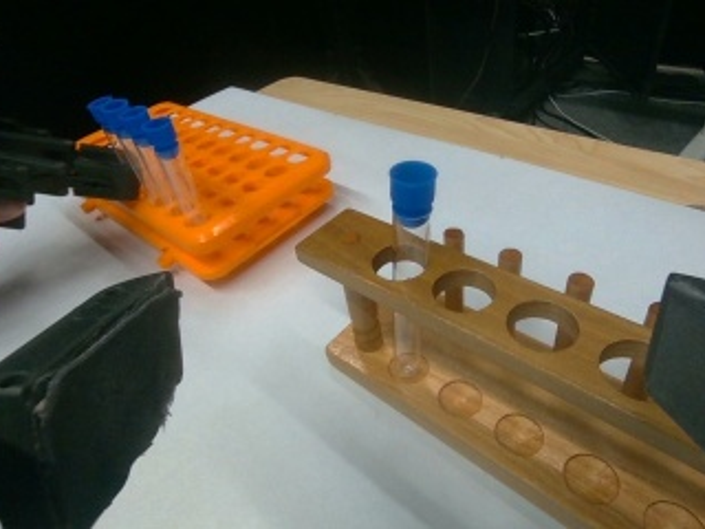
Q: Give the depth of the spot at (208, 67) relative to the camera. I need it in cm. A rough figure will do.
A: 130 centimeters.
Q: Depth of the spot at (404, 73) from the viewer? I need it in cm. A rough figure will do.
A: 162 centimeters from the camera.
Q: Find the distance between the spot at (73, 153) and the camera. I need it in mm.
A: The depth is 324 millimeters.
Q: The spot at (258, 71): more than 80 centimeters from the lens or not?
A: Yes
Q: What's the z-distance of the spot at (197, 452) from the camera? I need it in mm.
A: About 237 millimeters from the camera.
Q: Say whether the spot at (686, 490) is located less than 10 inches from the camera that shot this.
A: Yes
